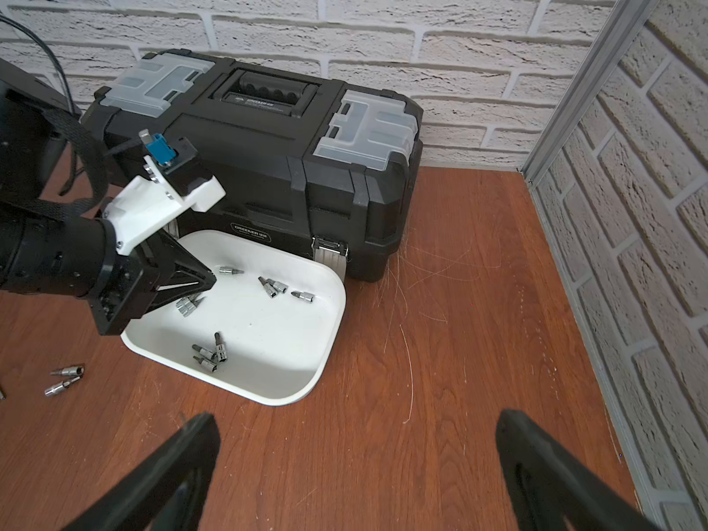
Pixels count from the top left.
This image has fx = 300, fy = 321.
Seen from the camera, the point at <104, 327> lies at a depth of 0.251 m.
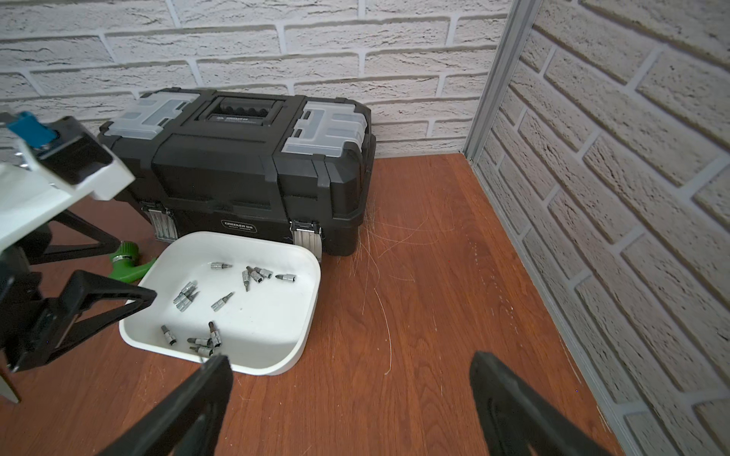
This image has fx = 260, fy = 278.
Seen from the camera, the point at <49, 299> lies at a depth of 0.188 m.
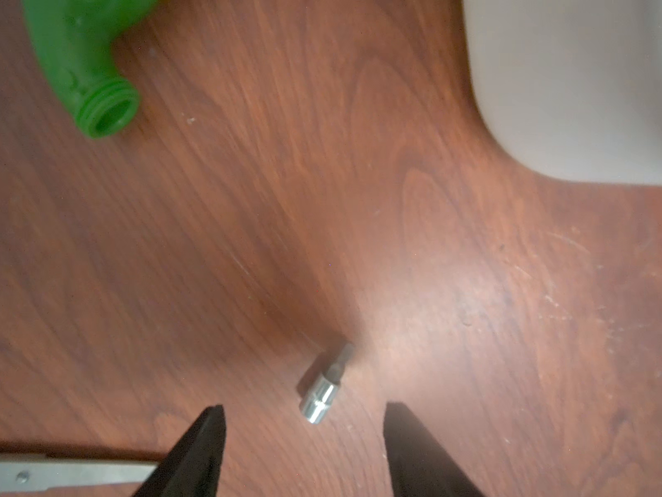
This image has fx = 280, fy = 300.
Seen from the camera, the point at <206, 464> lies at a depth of 0.072 m.
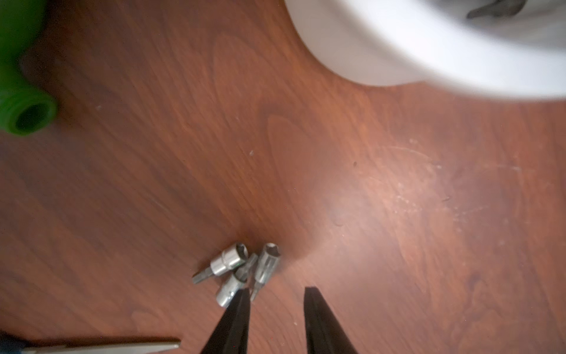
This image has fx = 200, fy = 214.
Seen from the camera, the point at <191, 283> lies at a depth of 0.120 m.
